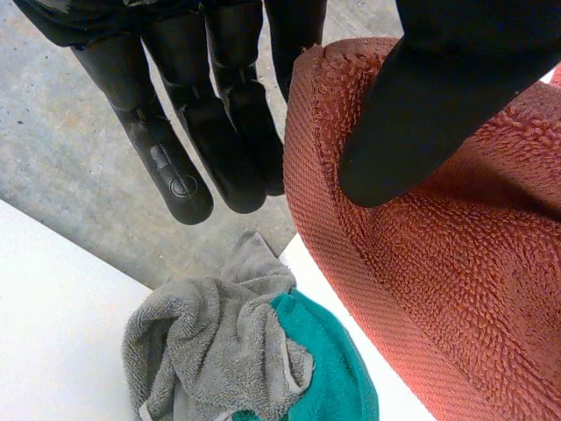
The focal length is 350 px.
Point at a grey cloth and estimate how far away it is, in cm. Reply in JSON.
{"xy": [209, 354], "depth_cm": 35.6}
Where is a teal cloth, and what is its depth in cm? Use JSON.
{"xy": [342, 392], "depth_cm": 24.8}
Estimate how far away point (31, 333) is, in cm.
38.6
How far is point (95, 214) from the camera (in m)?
0.581
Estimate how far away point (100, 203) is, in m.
0.577
